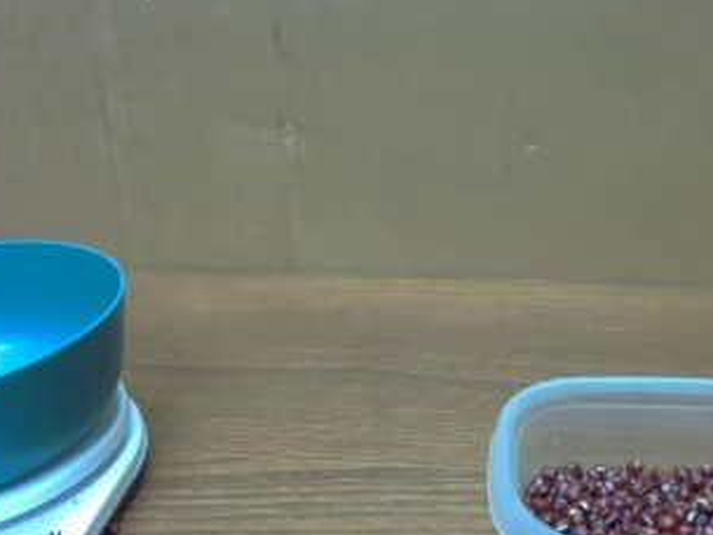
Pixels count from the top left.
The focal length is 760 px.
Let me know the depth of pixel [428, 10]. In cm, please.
55.9 centimetres
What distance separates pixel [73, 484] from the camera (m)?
0.362 metres
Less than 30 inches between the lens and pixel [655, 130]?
yes
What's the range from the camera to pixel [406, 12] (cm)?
56.3 centimetres
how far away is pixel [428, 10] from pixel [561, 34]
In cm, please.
9.8 centimetres
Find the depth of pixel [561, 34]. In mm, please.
543 millimetres
